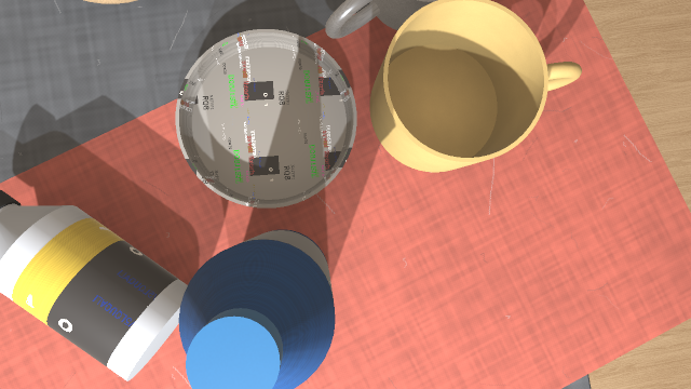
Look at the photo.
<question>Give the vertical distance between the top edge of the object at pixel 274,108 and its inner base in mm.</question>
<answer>19</answer>
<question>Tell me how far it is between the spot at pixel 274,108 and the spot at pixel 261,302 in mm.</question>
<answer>205</answer>
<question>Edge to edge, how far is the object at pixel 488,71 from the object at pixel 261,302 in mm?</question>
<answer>86</answer>
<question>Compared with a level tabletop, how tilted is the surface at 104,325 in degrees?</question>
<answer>5</answer>
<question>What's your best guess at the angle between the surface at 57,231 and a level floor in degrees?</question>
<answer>44</answer>
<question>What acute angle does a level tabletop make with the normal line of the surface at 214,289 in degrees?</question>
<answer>28</answer>
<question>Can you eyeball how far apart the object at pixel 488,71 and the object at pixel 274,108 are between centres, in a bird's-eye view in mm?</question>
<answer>124</answer>
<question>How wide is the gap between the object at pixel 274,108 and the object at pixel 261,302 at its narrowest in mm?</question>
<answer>16</answer>
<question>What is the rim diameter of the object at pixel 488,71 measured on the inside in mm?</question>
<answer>94</answer>
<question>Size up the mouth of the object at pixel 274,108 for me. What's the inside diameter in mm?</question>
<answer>121</answer>
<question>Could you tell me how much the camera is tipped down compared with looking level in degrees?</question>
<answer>86</answer>
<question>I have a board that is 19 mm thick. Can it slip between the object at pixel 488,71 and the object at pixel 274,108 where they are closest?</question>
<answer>No.</answer>
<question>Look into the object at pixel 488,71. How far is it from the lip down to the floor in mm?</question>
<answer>76</answer>
